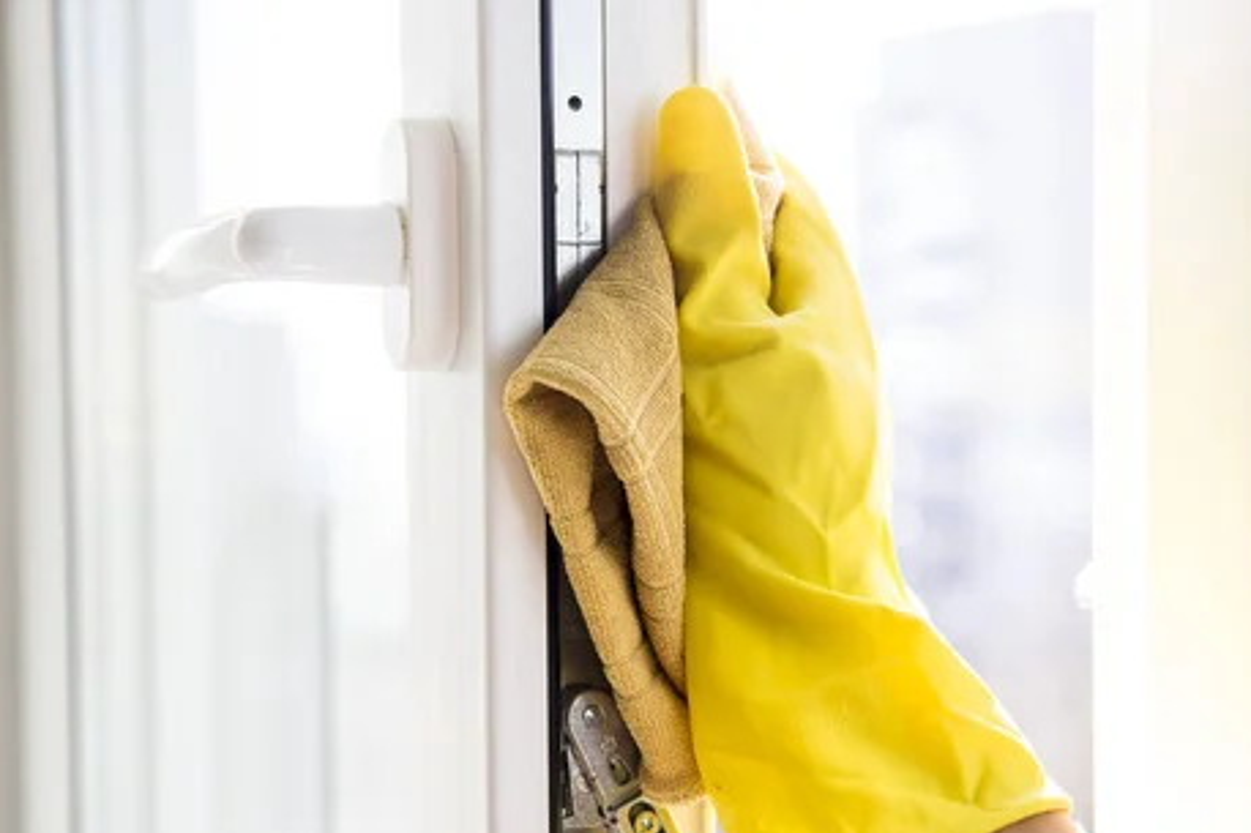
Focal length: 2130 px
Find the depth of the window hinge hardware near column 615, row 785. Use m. About 0.691 m.
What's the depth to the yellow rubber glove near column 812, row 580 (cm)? About 68.7 cm.
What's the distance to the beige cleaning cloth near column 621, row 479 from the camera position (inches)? About 26.0 in.
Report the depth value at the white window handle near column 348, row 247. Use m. About 0.654 m.
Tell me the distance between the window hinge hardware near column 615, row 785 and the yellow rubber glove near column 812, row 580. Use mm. About 92 mm.
